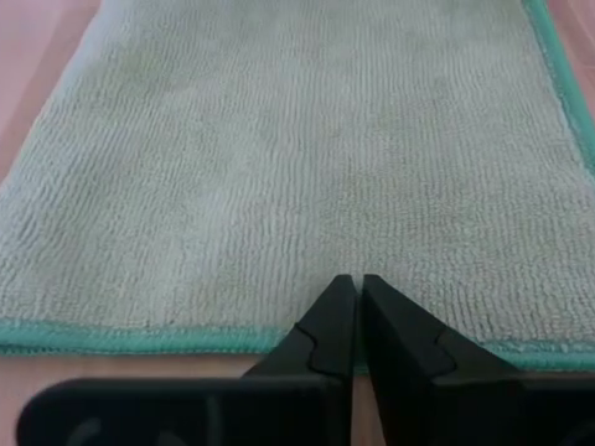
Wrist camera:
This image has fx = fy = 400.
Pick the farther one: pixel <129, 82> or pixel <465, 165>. Looks like pixel <129, 82>.
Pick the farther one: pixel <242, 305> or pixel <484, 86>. Looks like pixel <484, 86>.
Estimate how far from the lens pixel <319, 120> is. The camera is 0.132 m from pixel <319, 120>.
